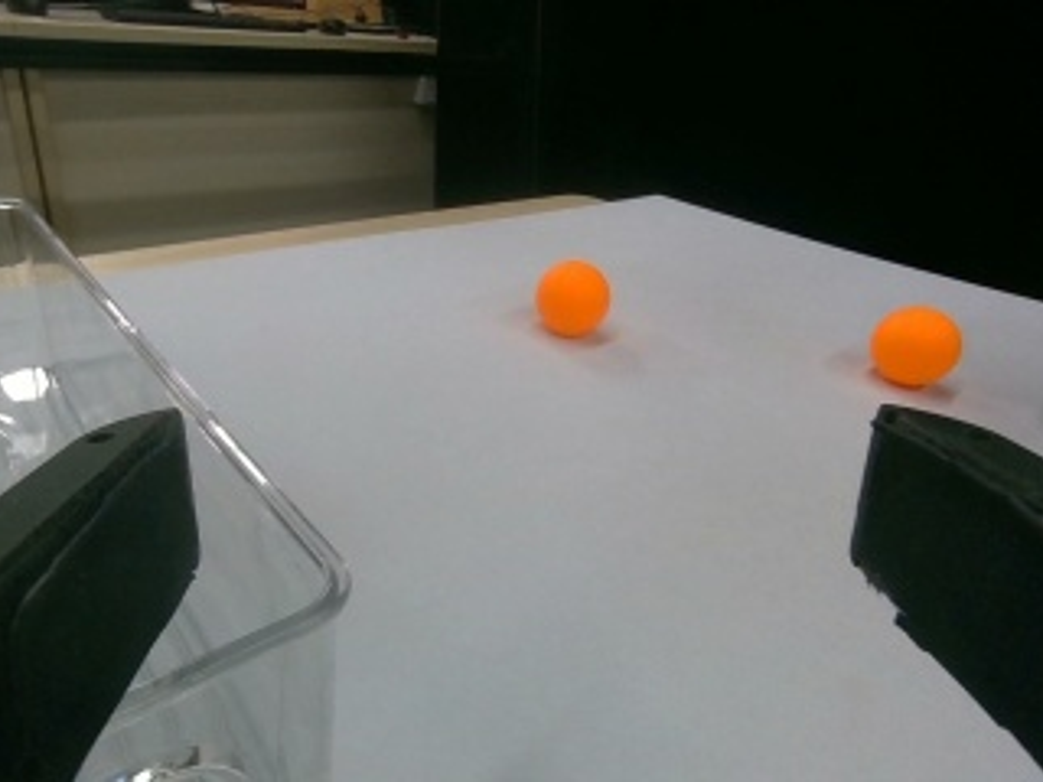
Taking the smooth orange ball at pixel (917, 337) as the fixed target, in which direction, right or left, must the orange ping-pong ball at pixel (575, 288) travel within the frame?

right

If the fingers spread to 6 cm, is the orange ping-pong ball at pixel (575, 288) too wide for them? Reply YES or NO.

NO

